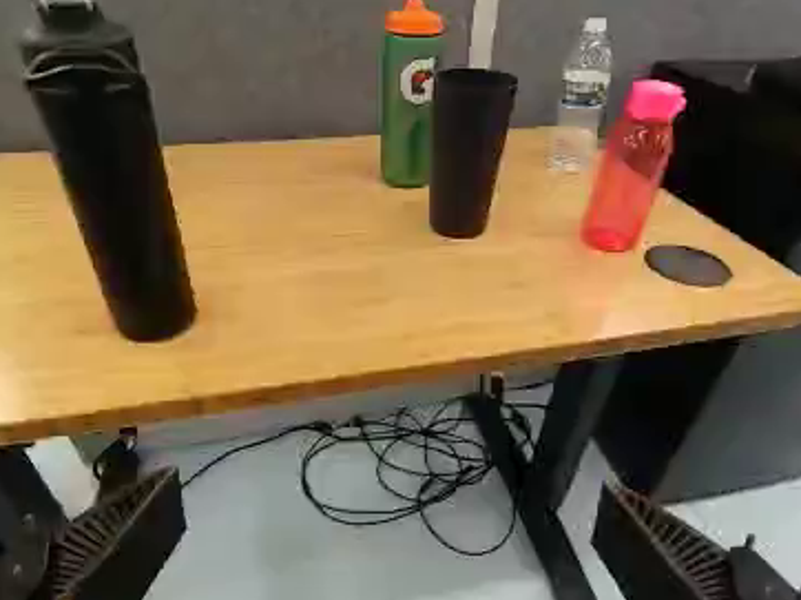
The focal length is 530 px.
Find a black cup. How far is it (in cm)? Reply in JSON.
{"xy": [472, 102], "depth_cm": 53.2}
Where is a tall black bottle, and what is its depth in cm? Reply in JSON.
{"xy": [85, 80], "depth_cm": 33.0}
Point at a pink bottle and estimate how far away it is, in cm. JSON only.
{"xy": [636, 158], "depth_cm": 55.7}
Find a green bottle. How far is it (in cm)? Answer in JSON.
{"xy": [414, 27], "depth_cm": 62.3}
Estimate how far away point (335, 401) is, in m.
1.32
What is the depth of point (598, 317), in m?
0.53
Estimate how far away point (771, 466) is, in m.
1.17
